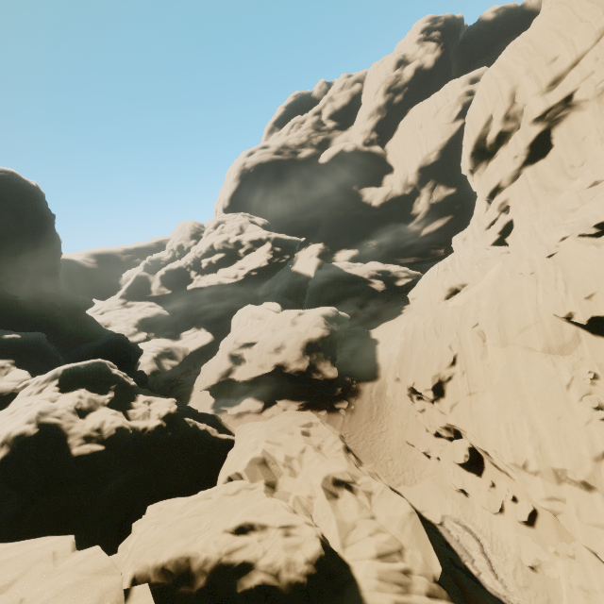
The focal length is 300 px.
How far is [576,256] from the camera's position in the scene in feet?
52.3

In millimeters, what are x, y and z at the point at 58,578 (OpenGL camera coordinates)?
(-5384, -6116, -6691)

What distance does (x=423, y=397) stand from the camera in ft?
64.8

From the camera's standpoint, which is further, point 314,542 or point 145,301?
point 145,301

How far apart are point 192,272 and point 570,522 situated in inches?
2307

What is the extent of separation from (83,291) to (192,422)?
70.8 meters

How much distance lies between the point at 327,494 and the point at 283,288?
6786 centimetres

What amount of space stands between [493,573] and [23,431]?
62.8ft

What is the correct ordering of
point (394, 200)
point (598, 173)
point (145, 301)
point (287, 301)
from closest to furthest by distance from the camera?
point (598, 173) → point (145, 301) → point (287, 301) → point (394, 200)

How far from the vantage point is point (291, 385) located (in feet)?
94.6

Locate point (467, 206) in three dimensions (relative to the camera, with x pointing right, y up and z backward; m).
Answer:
(37.77, 21.85, -68.88)

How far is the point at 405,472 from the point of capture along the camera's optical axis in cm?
1827

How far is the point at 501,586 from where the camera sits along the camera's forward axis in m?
11.9

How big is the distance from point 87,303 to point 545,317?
43841 mm

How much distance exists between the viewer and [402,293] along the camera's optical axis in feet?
165

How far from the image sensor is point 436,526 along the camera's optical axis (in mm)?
14789

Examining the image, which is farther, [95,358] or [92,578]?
[95,358]

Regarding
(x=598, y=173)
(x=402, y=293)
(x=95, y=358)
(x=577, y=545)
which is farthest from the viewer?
(x=402, y=293)

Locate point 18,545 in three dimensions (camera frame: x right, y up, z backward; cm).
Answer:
(-721, -618, -768)

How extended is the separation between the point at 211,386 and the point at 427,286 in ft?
80.4

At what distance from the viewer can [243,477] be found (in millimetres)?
12695

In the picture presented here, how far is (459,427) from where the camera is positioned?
17.1m

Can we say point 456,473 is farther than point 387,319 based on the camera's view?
No
